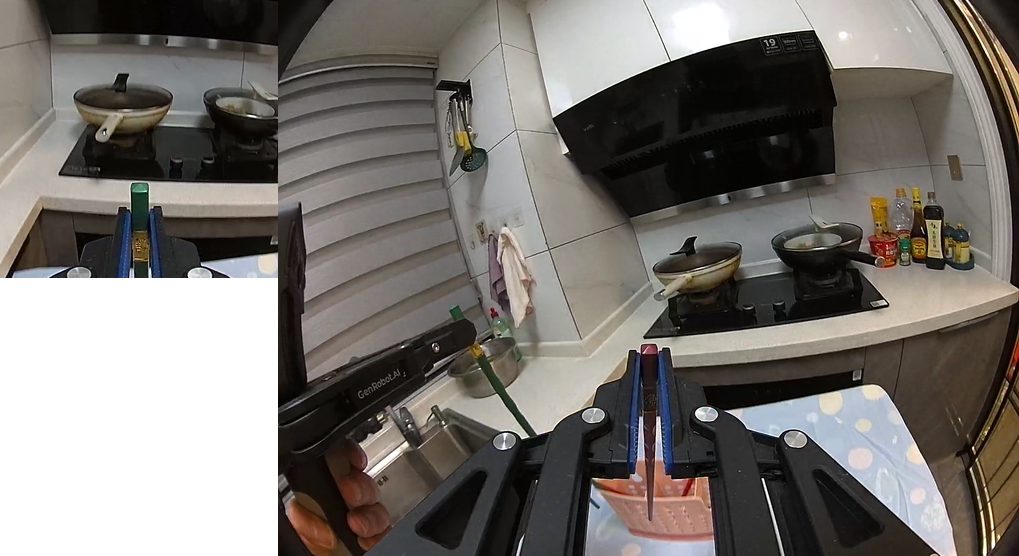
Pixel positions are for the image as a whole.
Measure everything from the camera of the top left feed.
Question: teleop here, will the cream wok at (122, 111) fit between the pads at 40 centimetres open?
Answer: Yes

Question: Let me know the depth of the cream wok at (122, 111). (Unit: cm)
Answer: Approx. 87.2 centimetres

